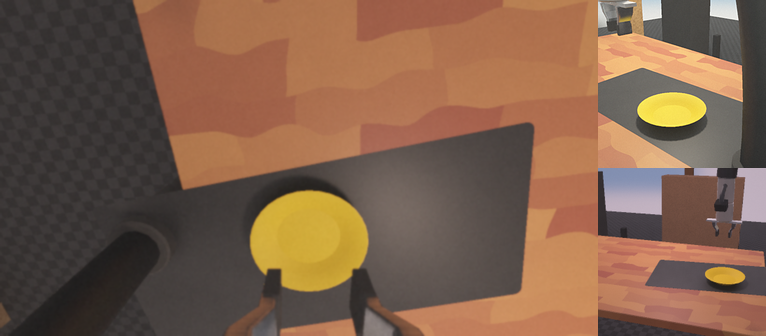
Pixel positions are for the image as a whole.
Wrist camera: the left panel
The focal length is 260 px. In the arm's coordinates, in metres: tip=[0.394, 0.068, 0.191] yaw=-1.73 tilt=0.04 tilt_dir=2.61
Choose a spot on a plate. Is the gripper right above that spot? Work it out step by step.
Plate: at (309, 240)
Going straight down, the gripper lands at: (307, 162)
Gap right in the picture ~ 0.006 m
Gap up in the picture ~ -0.118 m
Picture right, in the arm's axes = (cos(yaw), sin(yaw)) = (cos(-1.73), sin(-1.73)) = (-0.159, -0.987)
Picture up, in the arm's axes = (-sin(yaw), cos(yaw)) = (0.987, -0.159)
Move = gap right * picture right + gap up * picture up = 0.006 * (-0.159, -0.987) + (-0.118) * (0.987, -0.159) = (-0.117, 0.013) m
Target = tip + move = (0.394, 0.068) + (-0.117, 0.013) = (0.277, 0.081) m
Distance to move = sqrt((-0.117)**2 + 0.013**2) = 0.118 m
Lined up (within 0.02 m)? 0.118 >= 0.02, so no
